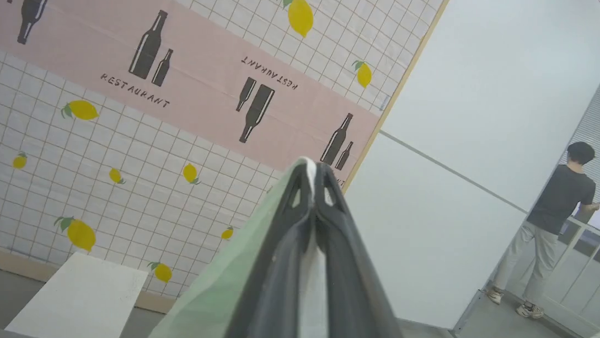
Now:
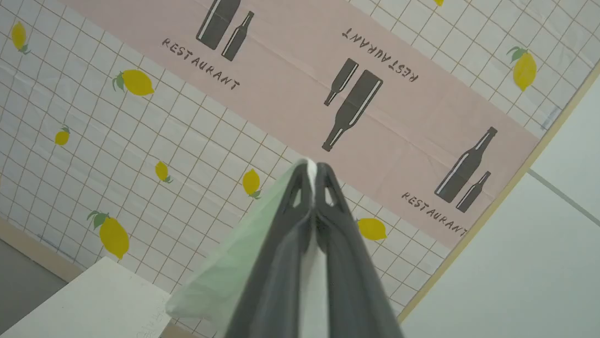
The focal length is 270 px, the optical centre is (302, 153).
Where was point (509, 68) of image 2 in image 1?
[354, 74]
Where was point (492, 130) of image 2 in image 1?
[350, 115]
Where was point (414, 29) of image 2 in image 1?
[290, 54]
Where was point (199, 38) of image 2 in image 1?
[131, 71]
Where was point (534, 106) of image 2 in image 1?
[373, 96]
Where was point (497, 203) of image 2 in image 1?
[360, 161]
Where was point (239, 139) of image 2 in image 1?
[176, 143]
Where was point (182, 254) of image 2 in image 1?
[143, 236]
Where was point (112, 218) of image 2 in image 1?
[77, 220]
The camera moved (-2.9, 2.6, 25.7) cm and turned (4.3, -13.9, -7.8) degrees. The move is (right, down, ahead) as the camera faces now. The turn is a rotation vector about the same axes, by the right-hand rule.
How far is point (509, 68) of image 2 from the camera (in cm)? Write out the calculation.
Match in image 1: (354, 74)
Lens distortion: too large to triangulate
Depth by eye: about 53.0 cm
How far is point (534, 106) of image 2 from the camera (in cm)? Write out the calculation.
Match in image 1: (373, 96)
Lens distortion: too large to triangulate
Depth by eye: about 54.3 cm
